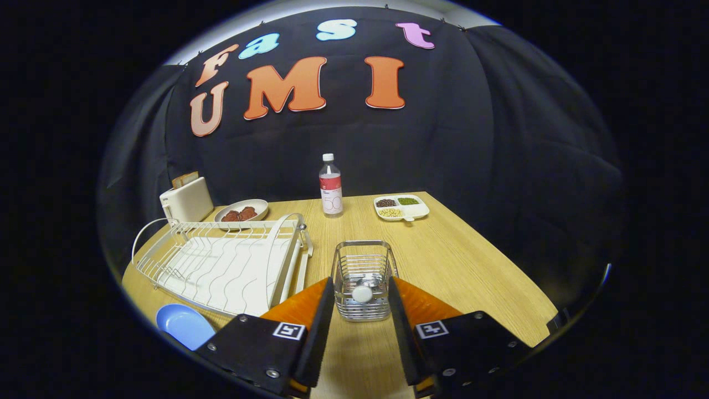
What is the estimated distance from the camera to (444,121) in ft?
2.014

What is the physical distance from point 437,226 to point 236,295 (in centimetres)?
47.2

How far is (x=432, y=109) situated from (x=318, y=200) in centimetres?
61.3

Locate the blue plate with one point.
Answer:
(183, 324)

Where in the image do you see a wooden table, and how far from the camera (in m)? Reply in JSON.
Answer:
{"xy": [443, 260], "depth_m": 0.308}

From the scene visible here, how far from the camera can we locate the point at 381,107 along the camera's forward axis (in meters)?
0.583

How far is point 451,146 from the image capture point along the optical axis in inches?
25.75

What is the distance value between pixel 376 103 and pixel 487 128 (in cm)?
49.6

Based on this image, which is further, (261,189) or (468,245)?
(261,189)

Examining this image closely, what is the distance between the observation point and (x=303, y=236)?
38.5cm

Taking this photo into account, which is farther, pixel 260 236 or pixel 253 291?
pixel 260 236

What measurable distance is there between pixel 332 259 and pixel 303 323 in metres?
0.253

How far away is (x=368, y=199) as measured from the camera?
617 millimetres

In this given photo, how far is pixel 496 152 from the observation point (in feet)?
1.953

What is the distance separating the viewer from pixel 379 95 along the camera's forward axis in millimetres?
558

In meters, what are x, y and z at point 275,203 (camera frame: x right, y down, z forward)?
(-0.302, -0.014, 0.606)

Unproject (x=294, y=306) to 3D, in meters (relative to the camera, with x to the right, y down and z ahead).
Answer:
(-0.043, 0.075, 0.097)

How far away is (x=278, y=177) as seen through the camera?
66.8 centimetres

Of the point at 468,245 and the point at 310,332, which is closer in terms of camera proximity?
the point at 310,332

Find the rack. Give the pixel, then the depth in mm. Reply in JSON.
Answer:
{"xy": [221, 260], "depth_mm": 291}

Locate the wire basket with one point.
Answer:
[363,277]
